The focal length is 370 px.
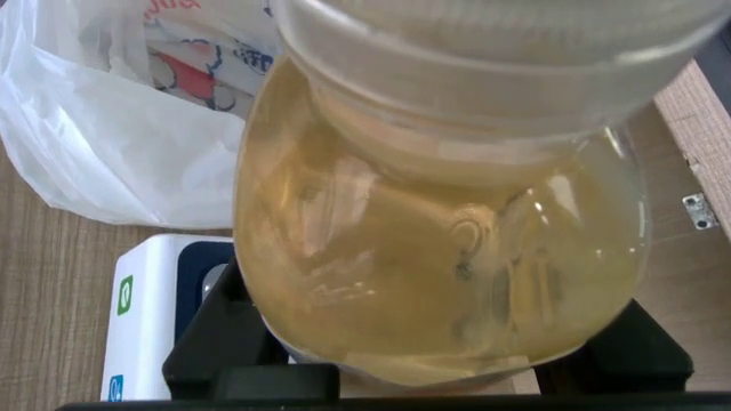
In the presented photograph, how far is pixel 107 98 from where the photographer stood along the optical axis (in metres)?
0.152

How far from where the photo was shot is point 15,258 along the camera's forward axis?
0.600 feet

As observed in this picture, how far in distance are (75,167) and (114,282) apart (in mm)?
68

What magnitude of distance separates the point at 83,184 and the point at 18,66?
6.7 centimetres

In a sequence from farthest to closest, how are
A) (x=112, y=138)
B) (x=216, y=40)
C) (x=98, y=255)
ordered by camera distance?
(x=216, y=40), (x=98, y=255), (x=112, y=138)

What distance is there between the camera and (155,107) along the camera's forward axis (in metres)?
0.165

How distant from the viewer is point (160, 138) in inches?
6.81

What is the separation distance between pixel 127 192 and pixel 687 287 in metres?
0.426

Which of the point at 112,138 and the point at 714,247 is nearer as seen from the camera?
the point at 112,138

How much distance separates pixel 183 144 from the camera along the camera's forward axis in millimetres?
182

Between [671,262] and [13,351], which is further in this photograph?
[671,262]

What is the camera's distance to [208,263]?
18.8 cm

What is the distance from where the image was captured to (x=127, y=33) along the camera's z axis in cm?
25.0

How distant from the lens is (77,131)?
15.8 cm

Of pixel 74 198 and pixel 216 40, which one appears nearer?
pixel 74 198

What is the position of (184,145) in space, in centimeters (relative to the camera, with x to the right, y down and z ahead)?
(-9.0, -2.9, 18.2)

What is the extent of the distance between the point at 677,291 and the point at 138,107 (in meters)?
0.427

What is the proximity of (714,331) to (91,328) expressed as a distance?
1.457ft

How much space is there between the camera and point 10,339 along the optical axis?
0.172 metres

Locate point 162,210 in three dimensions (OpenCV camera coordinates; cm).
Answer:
(-9.6, 0.3, 17.3)

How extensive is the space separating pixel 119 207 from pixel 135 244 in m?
0.054

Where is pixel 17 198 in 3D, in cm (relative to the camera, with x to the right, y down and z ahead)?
(-18.4, -0.3, 19.2)

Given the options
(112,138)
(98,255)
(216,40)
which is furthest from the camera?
(216,40)
